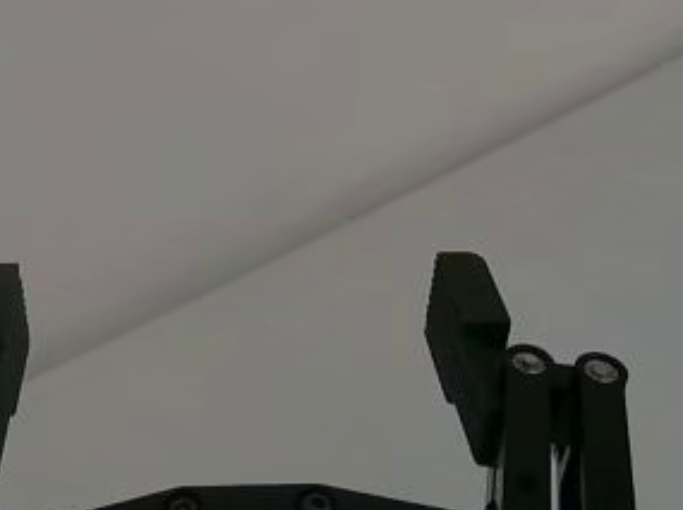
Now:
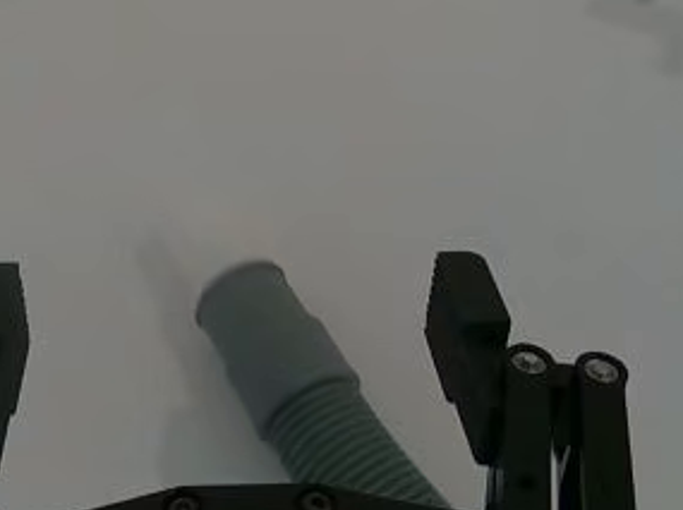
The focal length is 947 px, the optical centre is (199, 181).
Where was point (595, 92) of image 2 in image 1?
out of view
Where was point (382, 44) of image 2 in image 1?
hidden
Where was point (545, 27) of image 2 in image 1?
out of view
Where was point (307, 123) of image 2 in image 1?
[448, 486]
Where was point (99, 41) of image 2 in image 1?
[246, 393]
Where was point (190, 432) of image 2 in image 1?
out of view
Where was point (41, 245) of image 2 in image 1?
out of view
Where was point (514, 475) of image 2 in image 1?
on the gripper
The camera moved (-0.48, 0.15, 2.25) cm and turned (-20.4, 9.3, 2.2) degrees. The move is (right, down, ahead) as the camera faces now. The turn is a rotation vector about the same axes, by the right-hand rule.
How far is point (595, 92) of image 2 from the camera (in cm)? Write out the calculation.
Match in image 1: out of view, so can't triangulate
Depth by eye ≈ 29.7 cm
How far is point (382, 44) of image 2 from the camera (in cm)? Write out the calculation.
Match in image 1: hidden, so can't triangulate
Depth by eye ≈ 32.8 cm
